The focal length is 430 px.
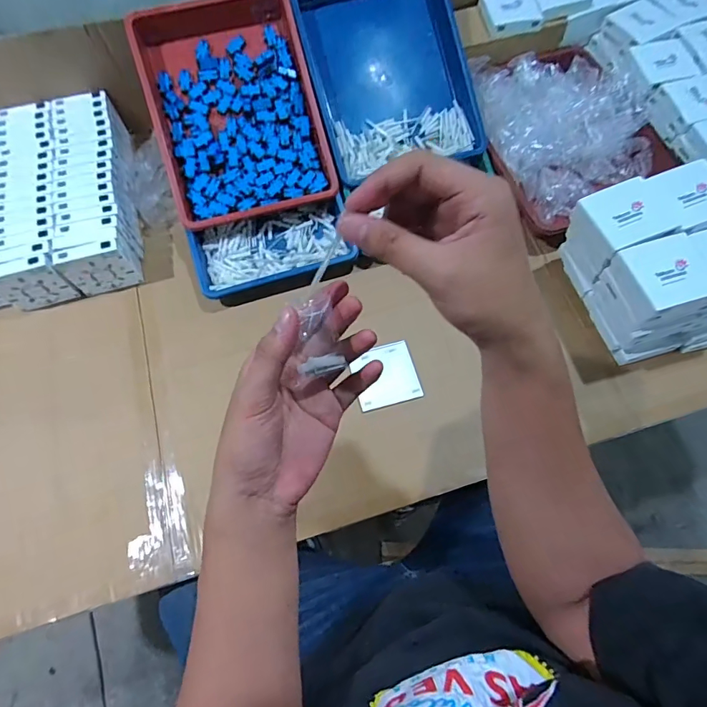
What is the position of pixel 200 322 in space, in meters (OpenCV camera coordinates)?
(-0.230, -0.047, 0.650)

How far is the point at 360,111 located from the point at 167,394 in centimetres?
51.3

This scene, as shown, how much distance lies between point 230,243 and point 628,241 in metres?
0.532

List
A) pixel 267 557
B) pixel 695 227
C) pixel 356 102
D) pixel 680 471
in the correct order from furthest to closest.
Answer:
pixel 680 471
pixel 356 102
pixel 695 227
pixel 267 557

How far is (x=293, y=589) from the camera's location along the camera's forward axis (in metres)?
0.317

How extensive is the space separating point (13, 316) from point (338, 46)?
64.2cm

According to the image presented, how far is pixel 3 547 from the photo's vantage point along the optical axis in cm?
53.9

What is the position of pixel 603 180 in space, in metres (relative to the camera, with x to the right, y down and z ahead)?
(0.399, -0.276, 0.693)

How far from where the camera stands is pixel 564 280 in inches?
25.12

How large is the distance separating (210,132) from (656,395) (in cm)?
150.0

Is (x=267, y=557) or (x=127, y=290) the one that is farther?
(x=127, y=290)

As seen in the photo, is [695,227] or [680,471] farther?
[680,471]

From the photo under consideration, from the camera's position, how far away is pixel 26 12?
6.434 feet

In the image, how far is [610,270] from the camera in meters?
0.534

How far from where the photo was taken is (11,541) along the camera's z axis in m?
0.543

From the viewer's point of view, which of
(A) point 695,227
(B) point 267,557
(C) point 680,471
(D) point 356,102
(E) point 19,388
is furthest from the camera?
(C) point 680,471

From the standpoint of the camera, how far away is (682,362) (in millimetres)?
1279

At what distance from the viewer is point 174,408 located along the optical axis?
60.1 cm

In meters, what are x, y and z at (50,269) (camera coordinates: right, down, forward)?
(-0.414, -0.115, 0.594)

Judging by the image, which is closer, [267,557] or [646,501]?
[267,557]

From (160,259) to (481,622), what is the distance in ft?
2.098

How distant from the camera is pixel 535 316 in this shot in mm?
264
